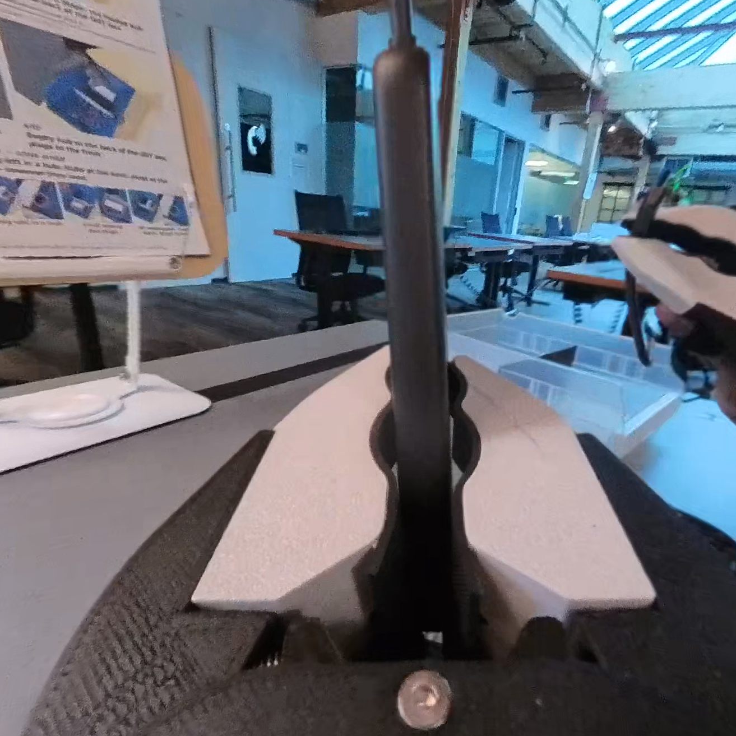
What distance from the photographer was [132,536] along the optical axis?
0.34 m

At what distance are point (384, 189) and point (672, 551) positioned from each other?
76 mm

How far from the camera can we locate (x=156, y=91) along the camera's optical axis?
20.09 inches

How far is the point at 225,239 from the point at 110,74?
0.559 ft

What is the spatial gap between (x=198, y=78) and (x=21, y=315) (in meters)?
3.88

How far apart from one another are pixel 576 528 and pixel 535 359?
411 mm

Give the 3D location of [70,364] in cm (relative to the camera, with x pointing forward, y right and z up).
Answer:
(271.5, -156.2, 0.3)

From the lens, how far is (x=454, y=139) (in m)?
4.75

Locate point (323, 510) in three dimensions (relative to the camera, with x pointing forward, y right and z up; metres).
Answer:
(0.077, -0.007, -0.025)

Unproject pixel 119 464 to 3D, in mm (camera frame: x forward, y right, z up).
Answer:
(432, -213, -87)

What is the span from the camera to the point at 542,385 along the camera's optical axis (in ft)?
1.48

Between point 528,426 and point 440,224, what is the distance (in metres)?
0.04

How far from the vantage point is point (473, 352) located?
514 mm

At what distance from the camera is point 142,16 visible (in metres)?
0.50

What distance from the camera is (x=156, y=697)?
0.182 feet

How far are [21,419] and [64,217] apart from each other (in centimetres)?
20.2

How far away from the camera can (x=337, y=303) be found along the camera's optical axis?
11.549 feet

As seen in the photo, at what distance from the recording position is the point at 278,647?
6.2 cm
